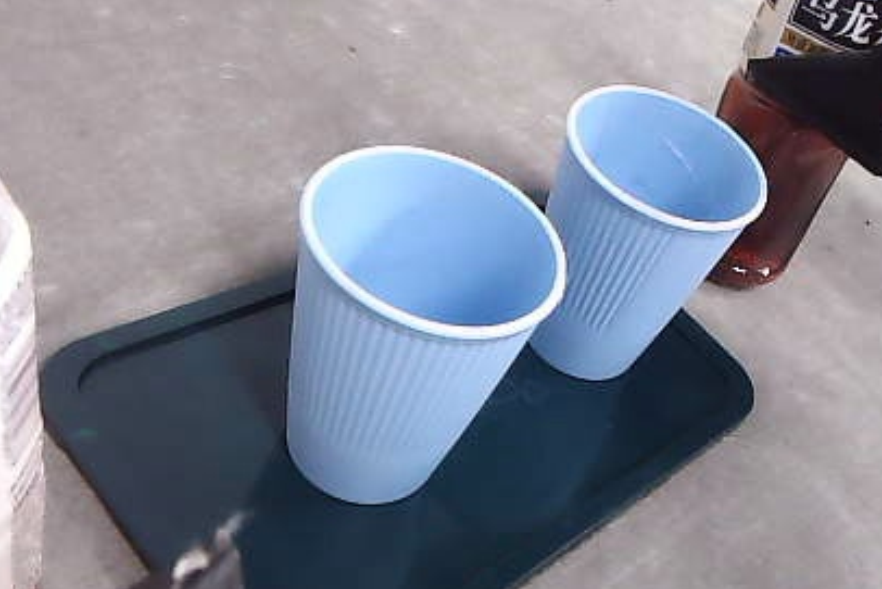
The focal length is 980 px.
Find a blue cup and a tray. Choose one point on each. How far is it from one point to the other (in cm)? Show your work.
Blue cup: at (429, 264), depth ≈ 36.4 cm
Tray: at (164, 405), depth ≈ 36.3 cm
Offset in the image plane ≈ 11.0 cm
Depth offset = 36.4 − 36.3 = 0.1 cm
Straight-line distance = √(offset in the image plane² + depth offset²) = √(11.0² + 0.1²) = 11.0 cm
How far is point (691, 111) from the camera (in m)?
0.423
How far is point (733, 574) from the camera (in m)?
0.407
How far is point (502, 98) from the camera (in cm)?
58.5
